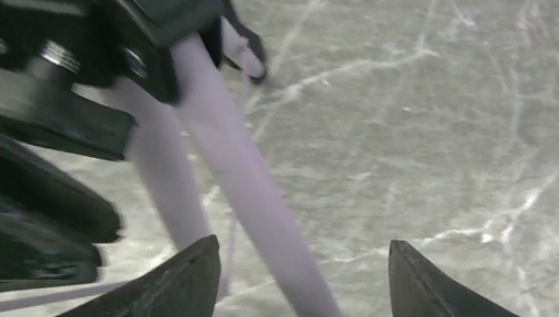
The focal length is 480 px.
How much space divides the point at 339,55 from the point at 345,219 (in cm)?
17.4

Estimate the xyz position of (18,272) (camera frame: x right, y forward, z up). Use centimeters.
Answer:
(-7.6, 14.2, -3.3)

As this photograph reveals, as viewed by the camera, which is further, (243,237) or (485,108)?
(485,108)

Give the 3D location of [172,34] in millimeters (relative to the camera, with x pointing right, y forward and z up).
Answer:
(-21, 100, 25)

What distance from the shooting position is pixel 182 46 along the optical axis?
0.106 m

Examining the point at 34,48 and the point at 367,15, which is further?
the point at 367,15

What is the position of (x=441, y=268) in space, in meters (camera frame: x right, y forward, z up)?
(0.121, 0.342, -0.082)

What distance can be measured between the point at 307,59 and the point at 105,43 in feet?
1.179

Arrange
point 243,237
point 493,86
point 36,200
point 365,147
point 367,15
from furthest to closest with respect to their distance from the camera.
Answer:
point 367,15 > point 493,86 > point 365,147 > point 243,237 > point 36,200

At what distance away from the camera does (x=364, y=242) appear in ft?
1.158

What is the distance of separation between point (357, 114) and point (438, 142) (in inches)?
2.93

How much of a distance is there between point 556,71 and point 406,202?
0.739 feet

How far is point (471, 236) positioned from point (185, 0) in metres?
0.320

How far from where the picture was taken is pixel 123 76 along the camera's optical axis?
114 mm

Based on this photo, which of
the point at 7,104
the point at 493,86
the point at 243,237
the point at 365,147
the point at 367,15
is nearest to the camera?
the point at 7,104

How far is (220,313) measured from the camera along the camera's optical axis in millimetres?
325

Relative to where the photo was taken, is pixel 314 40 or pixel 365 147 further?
pixel 314 40

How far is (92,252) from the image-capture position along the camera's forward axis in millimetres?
146

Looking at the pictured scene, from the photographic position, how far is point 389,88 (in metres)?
0.436

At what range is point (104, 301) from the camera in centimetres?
9.5

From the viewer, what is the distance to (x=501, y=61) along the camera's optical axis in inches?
18.03

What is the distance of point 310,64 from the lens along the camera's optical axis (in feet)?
1.476

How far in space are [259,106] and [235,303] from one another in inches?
6.81
